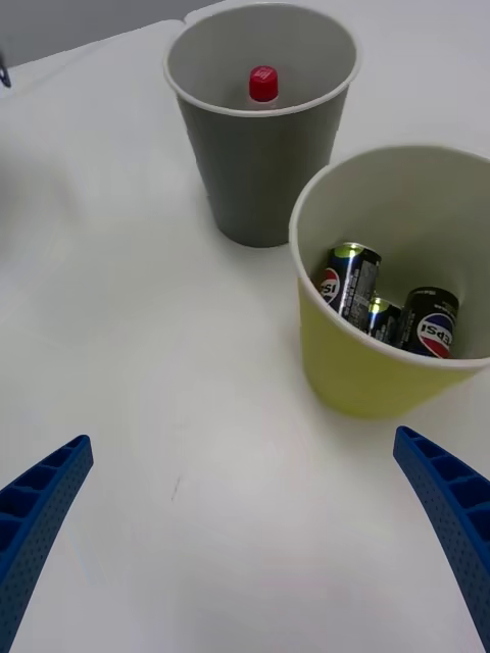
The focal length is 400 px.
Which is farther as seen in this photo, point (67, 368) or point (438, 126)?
point (438, 126)

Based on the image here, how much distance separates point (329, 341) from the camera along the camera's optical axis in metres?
0.308

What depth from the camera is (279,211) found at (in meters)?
0.503

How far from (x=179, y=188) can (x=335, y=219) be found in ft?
1.079

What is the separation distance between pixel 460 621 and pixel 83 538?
370 mm

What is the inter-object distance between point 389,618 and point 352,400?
202 mm

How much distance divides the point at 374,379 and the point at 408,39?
0.787 meters

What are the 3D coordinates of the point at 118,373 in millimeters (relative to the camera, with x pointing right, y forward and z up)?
(-149, 492, -54)

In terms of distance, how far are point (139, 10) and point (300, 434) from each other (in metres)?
0.926

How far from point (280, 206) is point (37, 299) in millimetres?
350

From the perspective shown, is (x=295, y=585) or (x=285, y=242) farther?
(x=285, y=242)

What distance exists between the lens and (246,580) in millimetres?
386

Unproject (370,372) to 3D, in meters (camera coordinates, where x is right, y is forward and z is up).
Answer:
(0.100, 0.309, -0.033)

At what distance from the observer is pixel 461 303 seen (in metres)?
0.418

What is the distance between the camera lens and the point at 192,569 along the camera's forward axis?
1.288 feet

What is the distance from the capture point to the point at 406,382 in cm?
30.5

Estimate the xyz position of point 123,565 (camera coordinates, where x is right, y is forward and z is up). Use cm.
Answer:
(-11.8, 39.6, -23.6)

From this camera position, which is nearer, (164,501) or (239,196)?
(164,501)

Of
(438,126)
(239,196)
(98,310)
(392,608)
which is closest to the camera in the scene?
(392,608)

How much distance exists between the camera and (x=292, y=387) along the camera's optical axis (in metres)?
0.472

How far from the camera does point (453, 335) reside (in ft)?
1.344

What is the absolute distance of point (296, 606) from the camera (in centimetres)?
37.4

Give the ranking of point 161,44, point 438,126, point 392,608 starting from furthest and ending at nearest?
point 161,44 > point 438,126 > point 392,608
